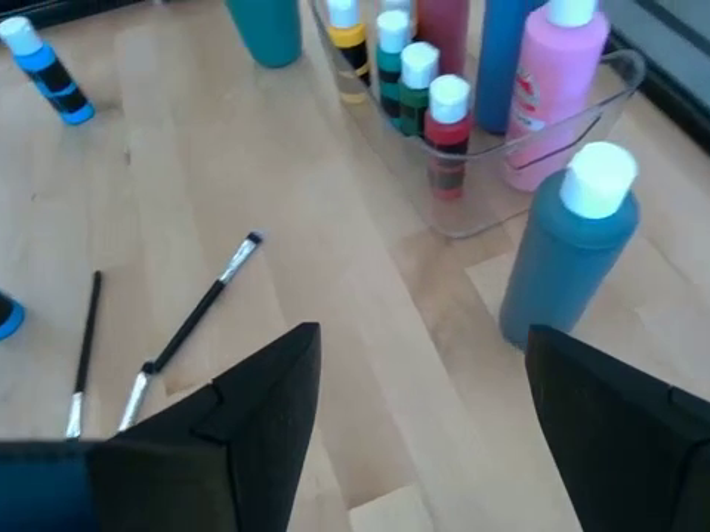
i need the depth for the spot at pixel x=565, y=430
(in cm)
9 cm
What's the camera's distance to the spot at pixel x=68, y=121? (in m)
0.51 m
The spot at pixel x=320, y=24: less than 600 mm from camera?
yes
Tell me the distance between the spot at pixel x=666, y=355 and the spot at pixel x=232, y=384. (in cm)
33 cm
